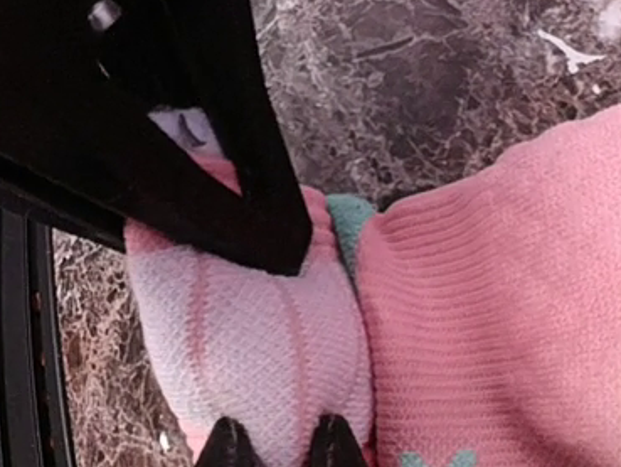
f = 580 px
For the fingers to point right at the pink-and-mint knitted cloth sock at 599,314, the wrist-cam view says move up.
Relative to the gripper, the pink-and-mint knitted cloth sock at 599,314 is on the right.
